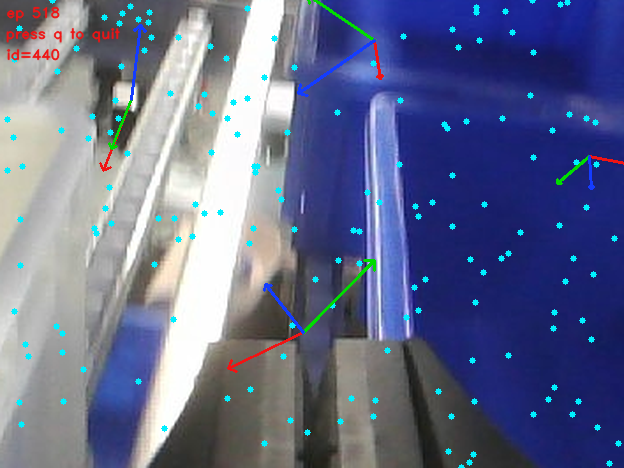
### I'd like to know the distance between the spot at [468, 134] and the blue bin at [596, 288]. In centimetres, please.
15.7

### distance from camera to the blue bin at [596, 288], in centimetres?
62.4

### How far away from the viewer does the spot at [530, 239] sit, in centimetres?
60.4

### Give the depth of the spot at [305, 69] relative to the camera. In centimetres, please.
58.6

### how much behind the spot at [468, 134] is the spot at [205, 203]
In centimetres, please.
12.6

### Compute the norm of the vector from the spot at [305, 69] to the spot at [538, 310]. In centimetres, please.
24.3

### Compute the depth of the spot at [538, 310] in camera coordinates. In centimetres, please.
63.7

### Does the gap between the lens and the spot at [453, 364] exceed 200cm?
no

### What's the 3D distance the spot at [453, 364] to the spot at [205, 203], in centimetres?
22.9

